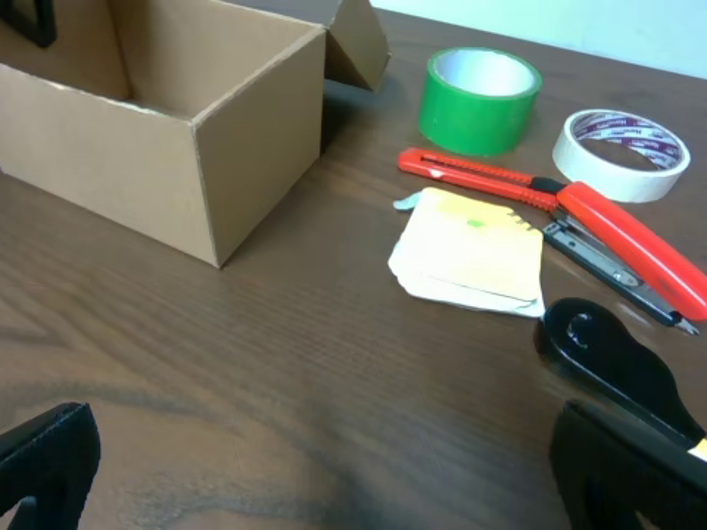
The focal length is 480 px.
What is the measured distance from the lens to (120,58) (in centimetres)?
38.2

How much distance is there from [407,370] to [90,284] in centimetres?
18.7

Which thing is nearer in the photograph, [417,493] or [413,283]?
[417,493]

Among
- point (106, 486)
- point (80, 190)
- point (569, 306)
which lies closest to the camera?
point (106, 486)

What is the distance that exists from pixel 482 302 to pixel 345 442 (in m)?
0.109

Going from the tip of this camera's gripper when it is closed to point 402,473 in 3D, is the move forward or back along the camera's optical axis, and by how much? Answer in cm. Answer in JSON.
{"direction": "forward", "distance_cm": 12.1}

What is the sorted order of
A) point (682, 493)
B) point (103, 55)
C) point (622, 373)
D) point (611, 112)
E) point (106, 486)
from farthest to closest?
point (611, 112), point (103, 55), point (622, 373), point (106, 486), point (682, 493)

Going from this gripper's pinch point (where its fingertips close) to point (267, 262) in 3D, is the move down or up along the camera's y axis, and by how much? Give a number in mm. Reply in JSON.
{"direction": "up", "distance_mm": 36}

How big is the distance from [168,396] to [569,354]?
200mm

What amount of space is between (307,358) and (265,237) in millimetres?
93

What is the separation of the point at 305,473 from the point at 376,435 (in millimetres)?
37

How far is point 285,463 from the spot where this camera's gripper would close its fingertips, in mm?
132

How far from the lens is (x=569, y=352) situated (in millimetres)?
247

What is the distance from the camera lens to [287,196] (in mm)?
335

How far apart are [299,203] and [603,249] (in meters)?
0.195

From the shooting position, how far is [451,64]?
1.309 ft

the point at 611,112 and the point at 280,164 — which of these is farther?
the point at 611,112

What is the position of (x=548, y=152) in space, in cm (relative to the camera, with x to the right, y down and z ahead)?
(15.7, -9.2, 39.8)

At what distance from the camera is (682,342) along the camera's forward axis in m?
0.279

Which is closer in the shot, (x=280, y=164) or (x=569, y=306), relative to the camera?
(x=569, y=306)

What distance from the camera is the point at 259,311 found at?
267 mm

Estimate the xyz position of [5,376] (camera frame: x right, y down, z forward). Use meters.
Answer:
(-0.175, 0.056, 0.227)

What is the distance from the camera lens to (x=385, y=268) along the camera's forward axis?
0.974 feet

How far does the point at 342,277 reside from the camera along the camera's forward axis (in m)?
0.289

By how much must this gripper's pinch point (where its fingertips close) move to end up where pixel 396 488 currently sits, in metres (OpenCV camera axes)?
(0.025, 0.063, 0.116)

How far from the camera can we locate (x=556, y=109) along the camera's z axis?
1.463 ft

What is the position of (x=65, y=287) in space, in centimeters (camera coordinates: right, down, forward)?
(-16.8, 1.3, 26.6)
